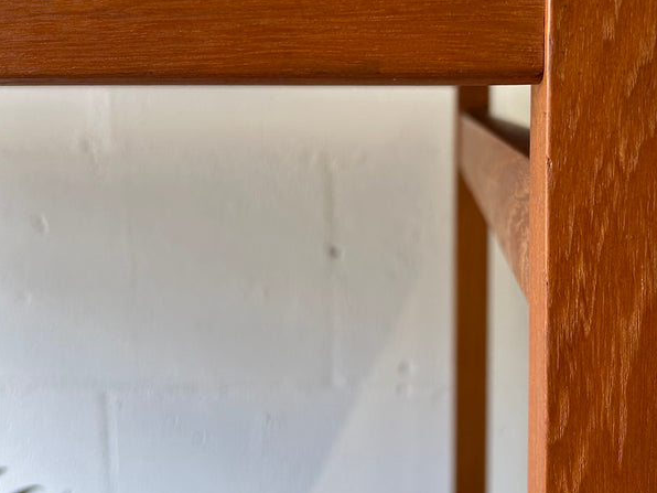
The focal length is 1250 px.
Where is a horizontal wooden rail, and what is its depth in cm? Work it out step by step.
Location: (499, 184)
Edge pixels: (483, 116), (527, 292)
Span in pixels = sqrt((527 - 483)^2 + (292 - 116)^2) = 181 px
Real span ≈ 7.8 cm
Distance from the camera = focal length * real span / span in pixels = 1250 * 7.8 / 181 = 53.9 cm
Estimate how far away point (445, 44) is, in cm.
39.6
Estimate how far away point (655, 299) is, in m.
0.387
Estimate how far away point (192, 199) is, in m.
0.916
